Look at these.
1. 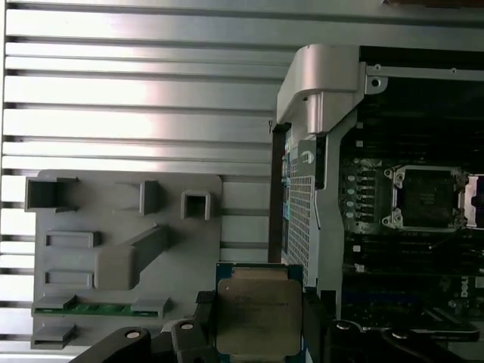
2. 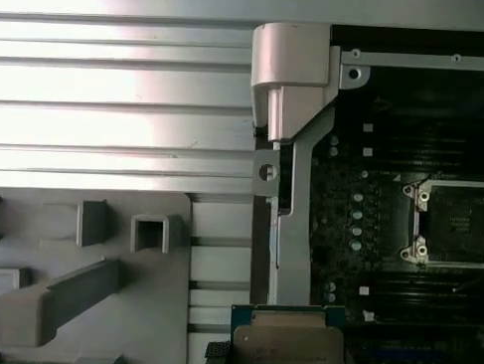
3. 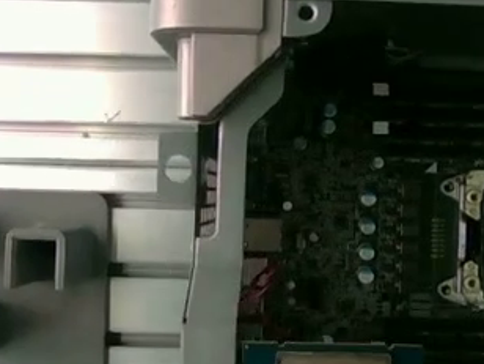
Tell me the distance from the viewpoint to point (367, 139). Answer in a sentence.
I'd say 0.334 m.

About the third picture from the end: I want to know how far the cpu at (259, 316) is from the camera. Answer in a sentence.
Its depth is about 0.150 m.

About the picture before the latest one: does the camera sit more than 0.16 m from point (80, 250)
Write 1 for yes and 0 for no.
1

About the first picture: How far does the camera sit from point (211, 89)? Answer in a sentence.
I'd estimate 0.362 m.

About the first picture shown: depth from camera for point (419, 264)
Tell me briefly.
0.341 m, roughly.

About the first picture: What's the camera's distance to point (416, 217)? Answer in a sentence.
It's roughly 0.342 m from the lens.

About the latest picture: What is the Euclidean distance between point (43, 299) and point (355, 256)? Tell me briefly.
Approximately 0.178 m.

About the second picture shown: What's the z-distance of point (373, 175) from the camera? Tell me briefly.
Estimated at 0.335 m.

